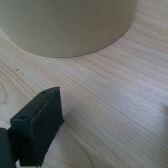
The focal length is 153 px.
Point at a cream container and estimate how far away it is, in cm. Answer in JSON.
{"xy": [63, 24], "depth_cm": 9.8}
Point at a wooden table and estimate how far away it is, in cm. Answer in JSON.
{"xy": [154, 59], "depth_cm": 12.6}
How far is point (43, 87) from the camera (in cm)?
11.4
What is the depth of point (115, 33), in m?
0.128
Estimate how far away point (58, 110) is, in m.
0.081
